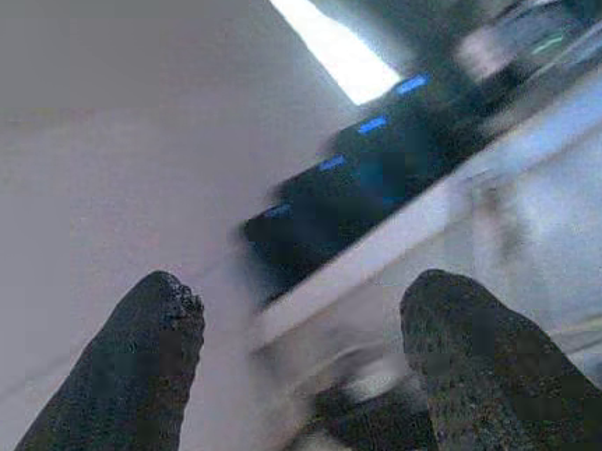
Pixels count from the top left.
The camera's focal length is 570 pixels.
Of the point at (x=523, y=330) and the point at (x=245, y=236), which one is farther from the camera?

point at (x=245, y=236)

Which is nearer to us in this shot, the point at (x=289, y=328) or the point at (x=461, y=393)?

point at (x=461, y=393)

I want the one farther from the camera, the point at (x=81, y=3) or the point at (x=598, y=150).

point at (x=81, y=3)

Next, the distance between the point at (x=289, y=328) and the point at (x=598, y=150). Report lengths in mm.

424

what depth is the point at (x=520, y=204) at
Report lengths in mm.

515

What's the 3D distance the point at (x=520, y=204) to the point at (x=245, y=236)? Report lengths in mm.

392

